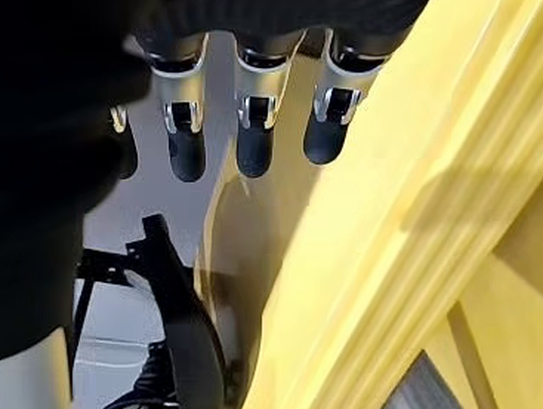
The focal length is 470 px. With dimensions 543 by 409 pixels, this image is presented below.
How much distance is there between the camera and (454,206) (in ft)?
0.793

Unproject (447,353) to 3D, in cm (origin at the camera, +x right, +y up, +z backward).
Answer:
(27.4, -23.3, -73.2)

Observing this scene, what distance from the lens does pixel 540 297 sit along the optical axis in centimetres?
58.9

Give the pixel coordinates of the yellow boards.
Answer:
[456, 171]

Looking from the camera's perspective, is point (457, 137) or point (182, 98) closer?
point (182, 98)

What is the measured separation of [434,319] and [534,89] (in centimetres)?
13.2

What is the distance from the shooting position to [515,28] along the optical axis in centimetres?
20.9

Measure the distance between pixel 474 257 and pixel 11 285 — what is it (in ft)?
0.807

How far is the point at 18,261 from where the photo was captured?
0.058 metres

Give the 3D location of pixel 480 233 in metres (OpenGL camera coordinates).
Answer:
(0.108, -0.016, -0.252)

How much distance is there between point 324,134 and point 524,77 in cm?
10.1

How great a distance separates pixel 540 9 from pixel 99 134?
0.201 meters

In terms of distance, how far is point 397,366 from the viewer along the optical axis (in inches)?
11.43

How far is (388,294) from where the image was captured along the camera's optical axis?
0.264 meters

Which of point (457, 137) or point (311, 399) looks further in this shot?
point (311, 399)

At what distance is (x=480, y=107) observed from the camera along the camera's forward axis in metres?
0.220

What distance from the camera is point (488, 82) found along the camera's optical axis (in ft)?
0.713

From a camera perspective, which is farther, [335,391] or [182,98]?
[335,391]
